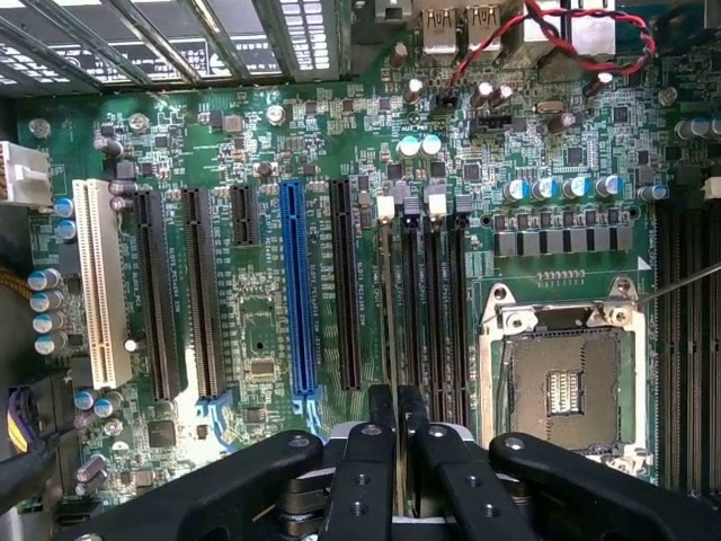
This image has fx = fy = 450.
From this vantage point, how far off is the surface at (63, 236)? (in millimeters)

The depth is 183 mm.

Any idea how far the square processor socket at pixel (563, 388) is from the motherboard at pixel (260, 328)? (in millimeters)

It's about 139 mm.

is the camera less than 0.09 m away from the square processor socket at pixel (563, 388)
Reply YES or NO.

NO.

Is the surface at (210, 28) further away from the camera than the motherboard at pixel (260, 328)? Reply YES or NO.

NO.

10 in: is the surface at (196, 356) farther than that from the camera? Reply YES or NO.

NO.

